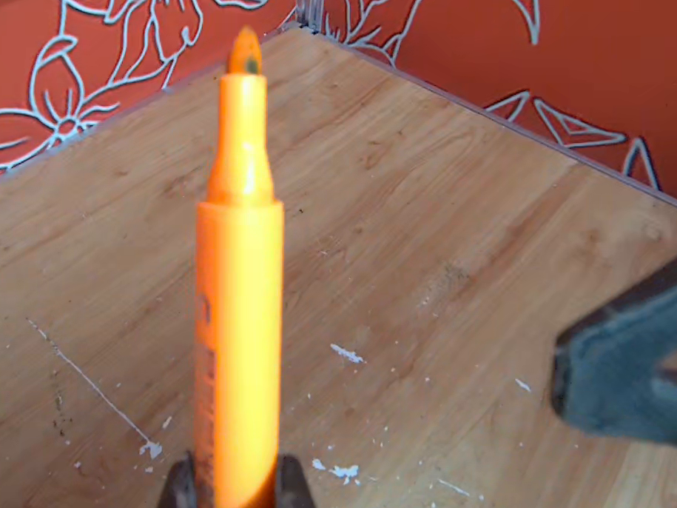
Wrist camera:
1. Camera distance of point (441, 289)?
a) 50.6 cm
b) 23.3 cm
c) 10.7 cm
a
2. Given point (234, 244) and point (76, 50), return the one farther from the camera.
a) point (76, 50)
b) point (234, 244)
a
3. Please give distance of point (519, 69) from point (323, 341).
a) 46.8 cm
b) 25.8 cm
a
4. Which one is closer up, point (456, 218) or point (315, 337)?
a) point (315, 337)
b) point (456, 218)
a
